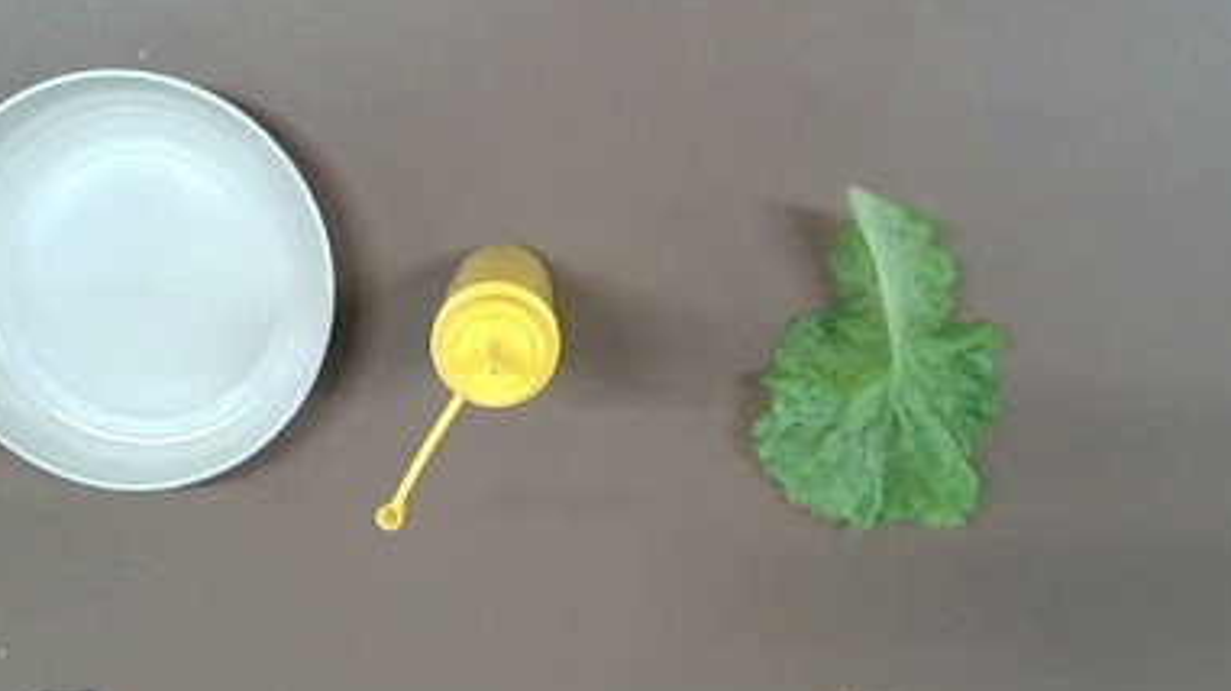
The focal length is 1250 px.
Query: Fingers open to 26 cm. Is the leaf narrow enough for them? Answer yes or no.
Result: Yes
Query: Move the leaf, not the camera: which way, horizontally, gets it centred in the image?
Result: Left
